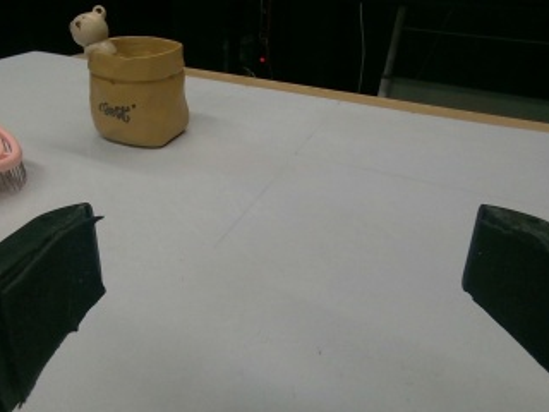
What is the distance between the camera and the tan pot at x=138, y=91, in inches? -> 11.2 in
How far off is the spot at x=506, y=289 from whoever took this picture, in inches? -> 3.2 in
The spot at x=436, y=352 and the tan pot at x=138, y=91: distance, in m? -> 0.263 m
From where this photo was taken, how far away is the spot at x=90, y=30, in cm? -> 27.2 cm
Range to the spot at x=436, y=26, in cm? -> 150.8 cm
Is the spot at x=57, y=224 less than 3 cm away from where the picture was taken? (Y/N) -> N
